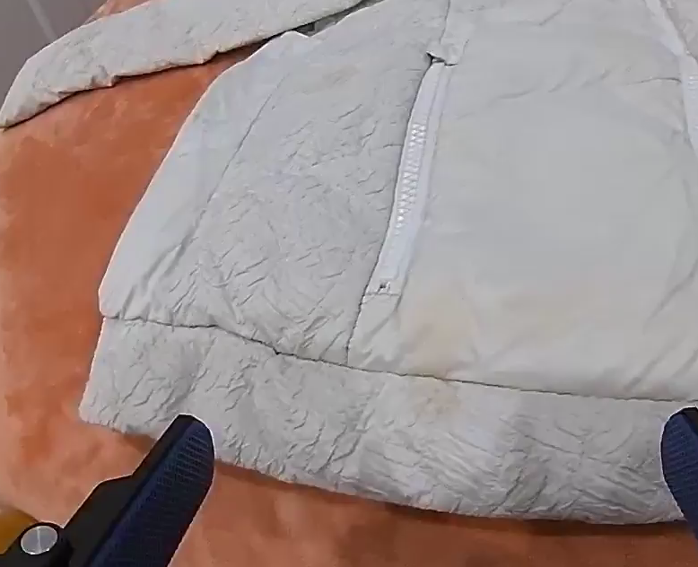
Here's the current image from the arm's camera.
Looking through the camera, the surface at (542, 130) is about 0.256 m away.
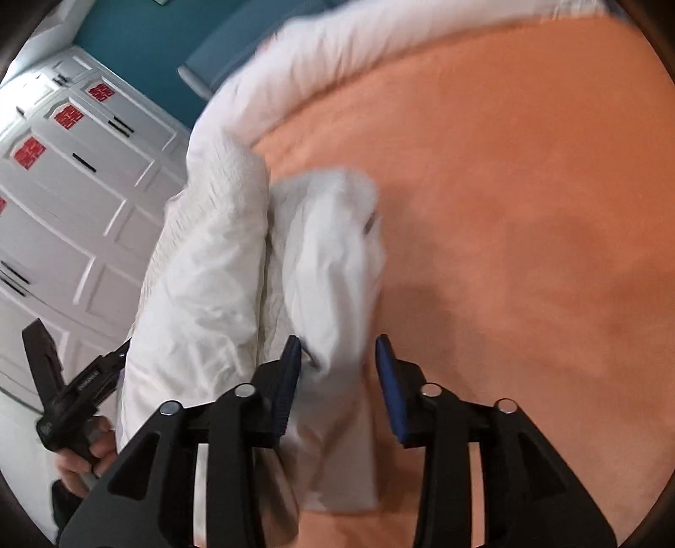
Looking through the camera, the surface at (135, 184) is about 1.115 m away.
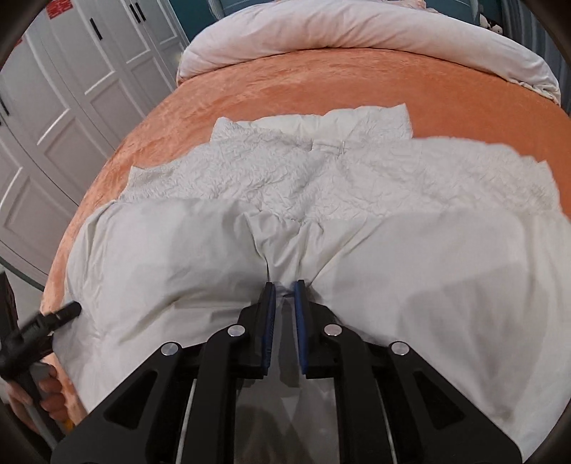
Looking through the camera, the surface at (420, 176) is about 0.136 m away.
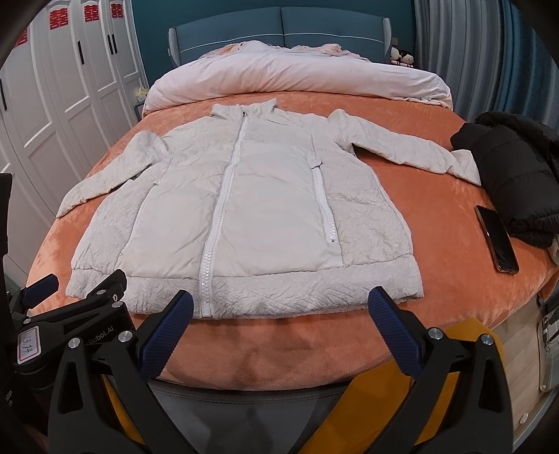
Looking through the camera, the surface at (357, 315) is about 0.226 m away.
